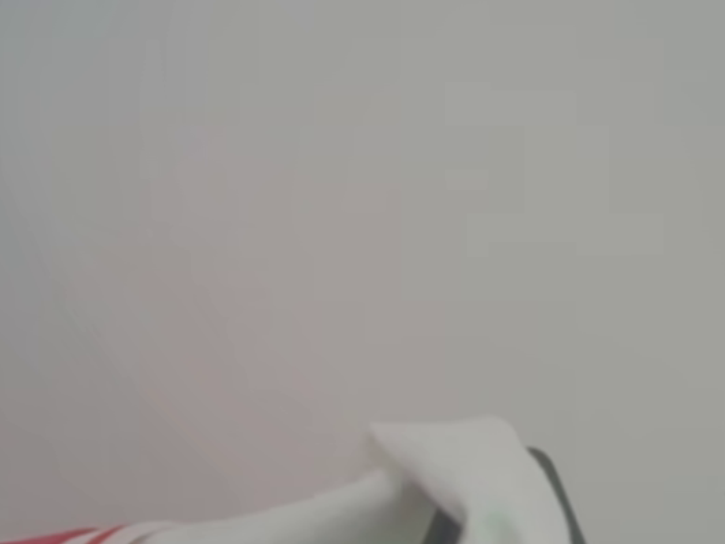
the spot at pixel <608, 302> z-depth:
0.329 metres.
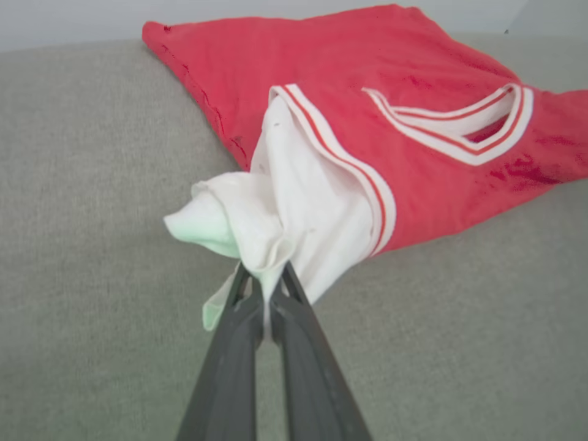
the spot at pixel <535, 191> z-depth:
0.247 metres.
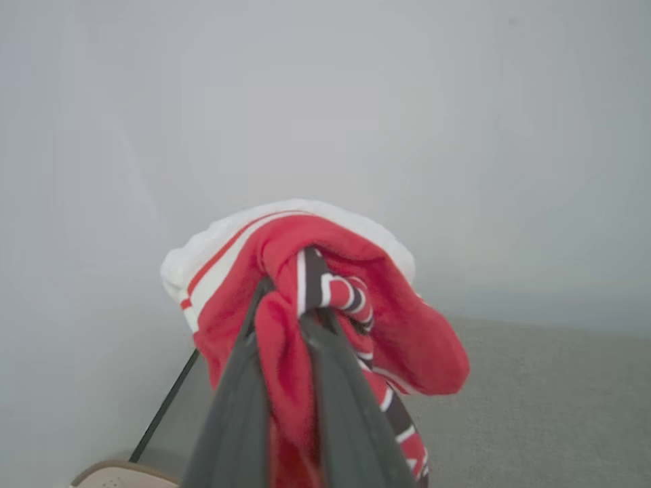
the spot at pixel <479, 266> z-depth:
0.545 metres.
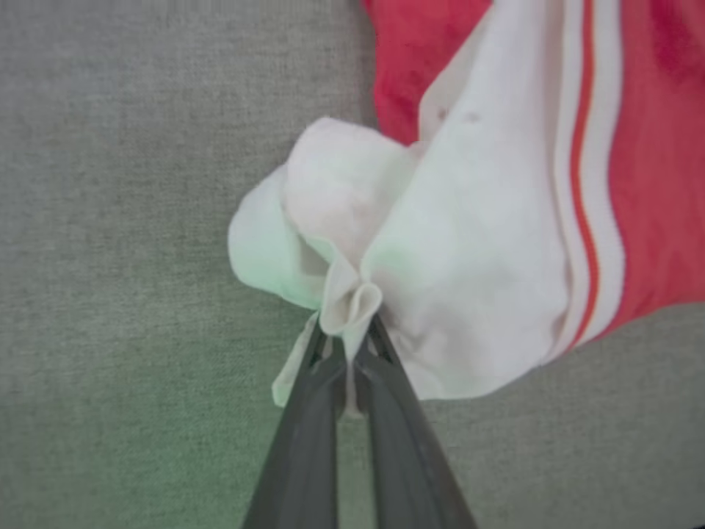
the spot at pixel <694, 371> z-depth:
0.116 metres.
